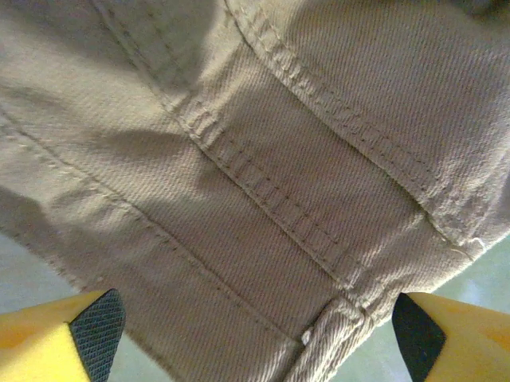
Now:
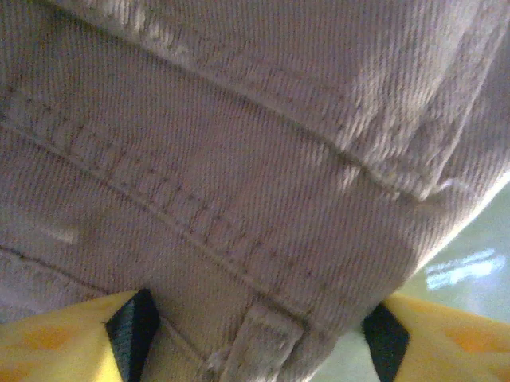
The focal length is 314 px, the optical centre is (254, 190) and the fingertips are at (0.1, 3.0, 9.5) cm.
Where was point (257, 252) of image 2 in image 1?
[345, 258]
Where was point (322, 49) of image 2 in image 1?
[420, 135]
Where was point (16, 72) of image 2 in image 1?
[202, 80]
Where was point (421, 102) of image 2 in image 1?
[474, 186]
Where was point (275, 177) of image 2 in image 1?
[366, 208]
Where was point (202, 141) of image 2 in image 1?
[312, 167]
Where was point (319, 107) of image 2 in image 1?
[412, 173]
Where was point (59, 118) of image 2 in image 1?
[211, 122]
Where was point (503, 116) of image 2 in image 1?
[506, 203]
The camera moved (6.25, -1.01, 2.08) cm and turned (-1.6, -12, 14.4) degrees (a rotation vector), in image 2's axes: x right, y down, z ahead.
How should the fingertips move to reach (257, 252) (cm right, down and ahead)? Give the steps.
Match in image 1: (345, 258)
Lens distortion: small
Corrected for the turn = (345, 258) rotated by (1.6, 12, -14.4) degrees = (436, 219)
Disparity in x = 436 - 257 = 179 px
Pixels from centre = 436 - 254 = 182 px
Depth = (focal length · move right - pixels from centre · move ahead) / disparity = (314 · 6.25 - 182 · 2.08) / 179 = (1962.5 - 378.56) / 179 = 1583.94 / 179 = 8.8 cm
Right of the camera = (x - centre x) · depth / focal length = (257 - 254) · 8.8 / 314 = 0.1 cm
Down from the camera = (y - centre y) · depth / focal length = (252 - 190) · 8.8 / 314 = 1.7 cm
From the fingertips = (right, down, depth) - fingertips = (0.1, 1.7, 8.8) - (0.1, 3.0, 9.5) = (0.0, -1.3, -0.7) cm
Between the fingers? maybe
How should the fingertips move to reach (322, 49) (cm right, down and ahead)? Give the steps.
Match in image 1: (420, 135)
Lens distortion: small
Corrected for the turn = (420, 135) rotated by (1.6, 12, -14.4) degrees = (493, 62)
Disparity in x = 493 - 322 = 171 px
Pixels from centre = 493 - 254 = 239 px
Depth = (focal length · move right - pixels from centre · move ahead) / disparity = (314 · 6.25 - 239 · 2.08) / 171 = (1962.5 - 497.12) / 171 = 1465.38 / 171 = 8.6 cm
Right of the camera = (x - centre x) · depth / focal length = (322 - 254) · 8.6 / 314 = 1.9 cm
Down from the camera = (y - centre y) · depth / focal length = (49 - 190) · 8.6 / 314 = -3.9 cm
From the fingertips = (right, down, depth) - fingertips = (1.9, -3.9, 8.6) - (0.1, 3.0, 9.5) = (1.8, -6.9, -0.9) cm
Between the fingers? no
